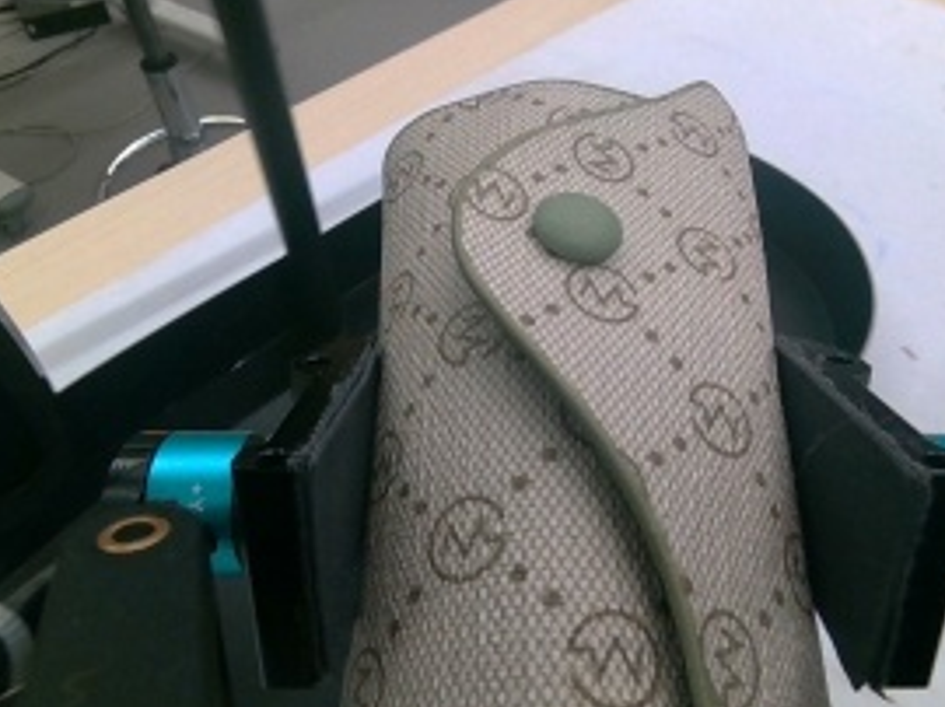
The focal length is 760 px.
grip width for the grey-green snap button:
1.1 cm
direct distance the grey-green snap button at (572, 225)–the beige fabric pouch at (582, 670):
5.2 cm
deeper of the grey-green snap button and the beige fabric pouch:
The grey-green snap button
